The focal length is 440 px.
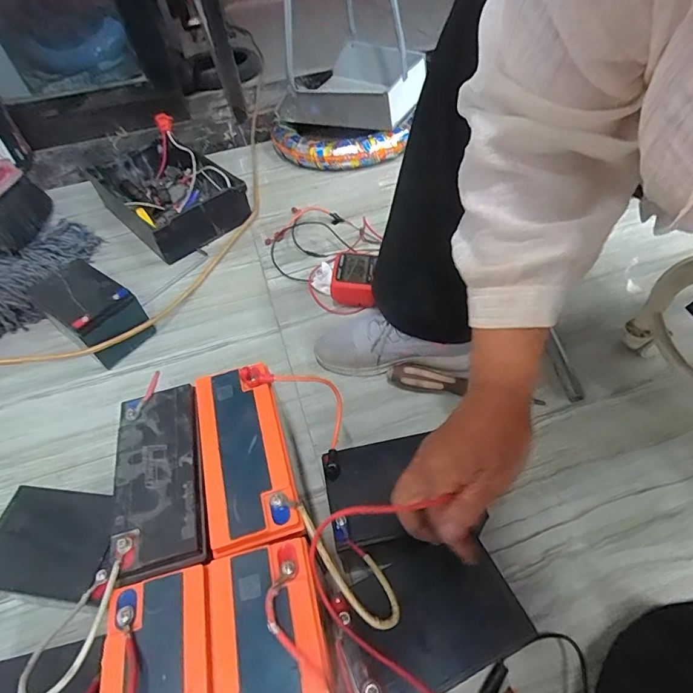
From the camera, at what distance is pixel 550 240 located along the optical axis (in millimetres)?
319

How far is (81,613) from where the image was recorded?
0.408 metres

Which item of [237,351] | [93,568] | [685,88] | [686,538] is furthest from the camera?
[237,351]

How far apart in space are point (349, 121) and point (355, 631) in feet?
3.681

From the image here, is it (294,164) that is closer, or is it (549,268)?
(549,268)

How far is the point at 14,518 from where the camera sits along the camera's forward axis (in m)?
0.463

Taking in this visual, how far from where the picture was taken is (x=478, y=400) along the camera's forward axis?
1.126 ft

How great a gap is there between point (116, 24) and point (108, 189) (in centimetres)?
109.3

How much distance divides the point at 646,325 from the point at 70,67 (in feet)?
7.342

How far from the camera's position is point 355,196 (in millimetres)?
1017

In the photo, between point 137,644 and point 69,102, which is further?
point 69,102

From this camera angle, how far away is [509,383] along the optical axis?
0.336 m

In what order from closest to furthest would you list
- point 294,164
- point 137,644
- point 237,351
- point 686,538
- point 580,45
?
point 580,45 → point 137,644 → point 686,538 → point 237,351 → point 294,164

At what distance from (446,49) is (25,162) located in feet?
4.077

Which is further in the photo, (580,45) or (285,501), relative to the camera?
(285,501)

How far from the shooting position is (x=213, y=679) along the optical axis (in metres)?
0.301

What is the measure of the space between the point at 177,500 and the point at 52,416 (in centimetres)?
42.3

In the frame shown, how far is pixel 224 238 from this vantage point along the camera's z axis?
0.939 metres

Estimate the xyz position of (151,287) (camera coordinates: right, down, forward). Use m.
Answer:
(-0.380, -0.115, 0.856)

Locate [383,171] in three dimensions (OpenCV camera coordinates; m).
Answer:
(0.088, -0.422, 1.056)

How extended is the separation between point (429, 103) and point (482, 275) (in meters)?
0.245

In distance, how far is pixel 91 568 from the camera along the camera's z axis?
1.421 feet

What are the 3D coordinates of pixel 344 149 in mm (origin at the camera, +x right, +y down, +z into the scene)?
(-5, -463, 1032)
